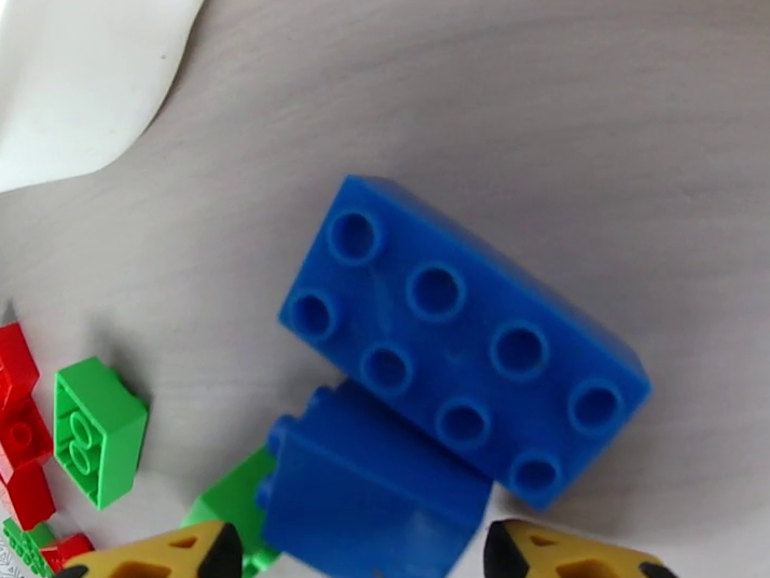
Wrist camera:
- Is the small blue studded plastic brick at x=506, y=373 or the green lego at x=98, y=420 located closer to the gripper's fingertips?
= small blue studded plastic brick
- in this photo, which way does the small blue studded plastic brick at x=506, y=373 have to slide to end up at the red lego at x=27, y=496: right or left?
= left
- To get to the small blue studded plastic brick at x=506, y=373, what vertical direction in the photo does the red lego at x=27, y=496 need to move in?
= up
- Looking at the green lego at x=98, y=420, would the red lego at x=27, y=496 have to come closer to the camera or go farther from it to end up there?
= closer
